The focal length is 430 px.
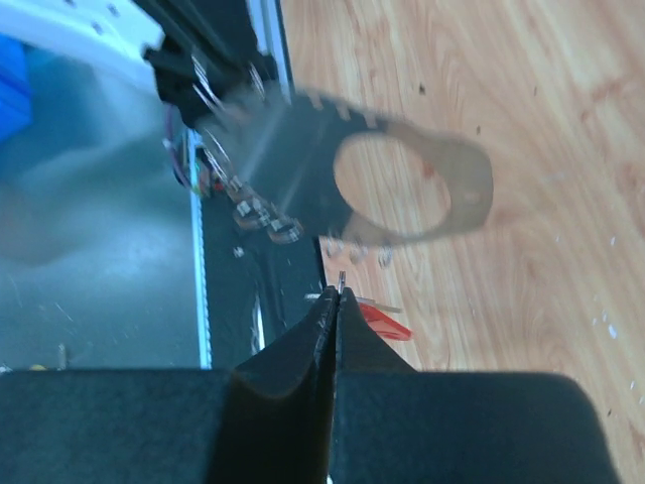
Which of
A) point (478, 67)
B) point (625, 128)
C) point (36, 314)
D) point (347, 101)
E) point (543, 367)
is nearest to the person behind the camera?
point (543, 367)

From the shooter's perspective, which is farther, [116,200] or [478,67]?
[116,200]

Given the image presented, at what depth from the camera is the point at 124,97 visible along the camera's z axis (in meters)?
0.572

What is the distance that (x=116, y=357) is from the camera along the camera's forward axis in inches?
17.64

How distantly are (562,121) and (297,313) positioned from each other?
0.951 feet

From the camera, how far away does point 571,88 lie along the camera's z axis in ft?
1.210

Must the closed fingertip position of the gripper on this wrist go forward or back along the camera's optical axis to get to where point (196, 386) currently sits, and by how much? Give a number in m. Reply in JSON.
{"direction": "back", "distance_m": 0.115}

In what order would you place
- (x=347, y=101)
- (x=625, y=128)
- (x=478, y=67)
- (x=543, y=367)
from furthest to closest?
(x=347, y=101) → (x=478, y=67) → (x=625, y=128) → (x=543, y=367)

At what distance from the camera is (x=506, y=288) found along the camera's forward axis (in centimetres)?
33.8

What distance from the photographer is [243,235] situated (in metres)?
0.439

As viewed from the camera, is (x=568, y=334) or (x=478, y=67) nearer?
(x=568, y=334)

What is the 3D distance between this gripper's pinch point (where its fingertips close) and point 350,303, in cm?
2.4

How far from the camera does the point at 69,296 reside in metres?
0.496

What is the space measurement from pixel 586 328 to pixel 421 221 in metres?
0.154

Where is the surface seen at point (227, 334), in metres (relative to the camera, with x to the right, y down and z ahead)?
(-0.087, 0.085, 0.410)

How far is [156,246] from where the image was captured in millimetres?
475

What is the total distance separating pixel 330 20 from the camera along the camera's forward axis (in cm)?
49.5

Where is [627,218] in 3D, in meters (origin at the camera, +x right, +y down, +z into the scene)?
(0.240, -0.019, 0.321)

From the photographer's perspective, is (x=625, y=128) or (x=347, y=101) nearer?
(x=625, y=128)

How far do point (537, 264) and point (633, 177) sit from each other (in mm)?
105

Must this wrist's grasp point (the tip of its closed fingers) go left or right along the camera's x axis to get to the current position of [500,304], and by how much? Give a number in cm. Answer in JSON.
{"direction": "right", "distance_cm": 13.6}

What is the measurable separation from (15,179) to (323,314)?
0.630 metres

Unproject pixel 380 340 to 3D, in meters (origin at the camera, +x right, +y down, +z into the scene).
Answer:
(0.013, 0.022, 0.096)

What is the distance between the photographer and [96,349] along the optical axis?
0.460 metres

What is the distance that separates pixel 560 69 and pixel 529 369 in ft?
0.887

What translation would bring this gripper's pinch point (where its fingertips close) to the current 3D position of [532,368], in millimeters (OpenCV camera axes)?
(152, 77, 165)

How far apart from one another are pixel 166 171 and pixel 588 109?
434mm
